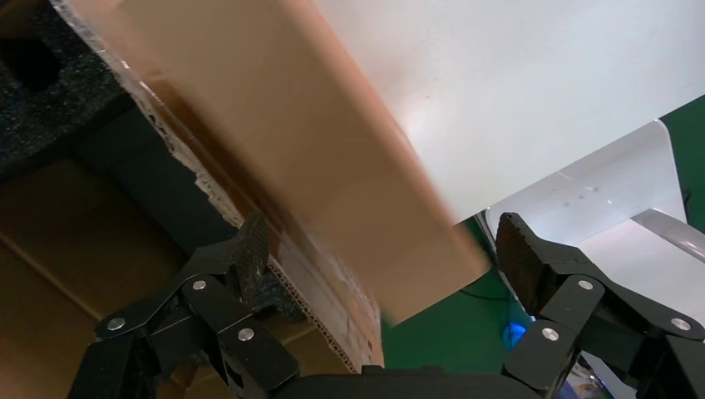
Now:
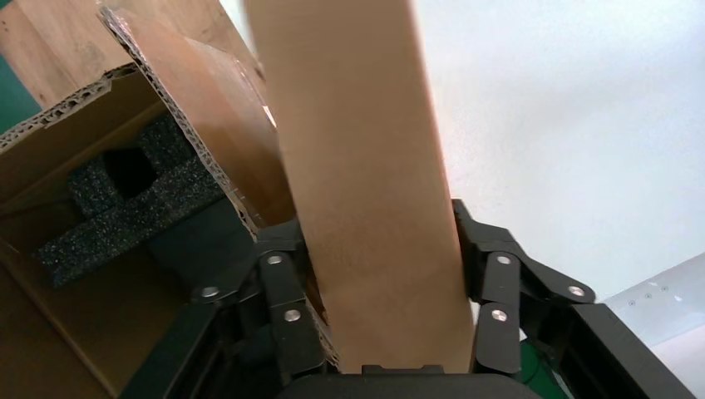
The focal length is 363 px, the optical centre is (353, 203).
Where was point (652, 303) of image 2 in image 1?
[583, 204]
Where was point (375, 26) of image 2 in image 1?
out of view
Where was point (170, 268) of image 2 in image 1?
[104, 173]
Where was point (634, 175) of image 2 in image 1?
[557, 68]
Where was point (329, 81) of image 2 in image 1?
out of view
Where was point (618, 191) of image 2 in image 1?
[540, 84]
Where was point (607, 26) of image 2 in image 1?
out of view
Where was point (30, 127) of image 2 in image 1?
out of view
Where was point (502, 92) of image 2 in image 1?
out of view
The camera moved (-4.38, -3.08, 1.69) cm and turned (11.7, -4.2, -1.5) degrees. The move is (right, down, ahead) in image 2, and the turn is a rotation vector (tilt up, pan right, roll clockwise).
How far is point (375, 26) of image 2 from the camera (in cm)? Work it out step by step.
Same point in image 1: out of view, so can't triangulate
Depth ≈ 12.2 cm
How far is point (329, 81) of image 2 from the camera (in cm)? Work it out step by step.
Same point in image 1: out of view, so can't triangulate
Depth ≈ 12.7 cm
